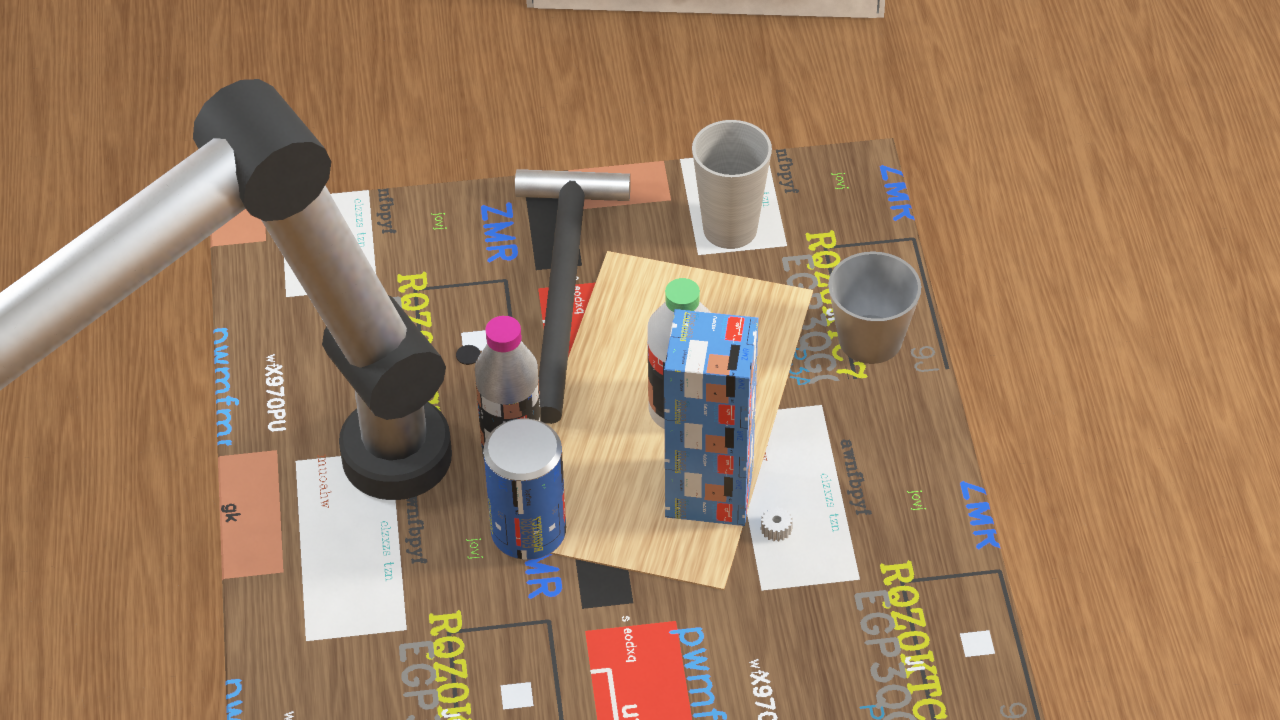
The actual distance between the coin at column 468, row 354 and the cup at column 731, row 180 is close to 0.29 metres.
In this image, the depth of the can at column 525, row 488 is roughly 2.28 metres.
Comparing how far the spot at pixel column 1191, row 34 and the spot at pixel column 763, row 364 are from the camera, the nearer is the spot at pixel column 763, row 364.
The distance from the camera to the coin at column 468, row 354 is 2.51 metres.
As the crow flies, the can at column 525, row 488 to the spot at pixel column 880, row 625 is 0.33 metres.
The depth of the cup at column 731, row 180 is 2.51 metres.
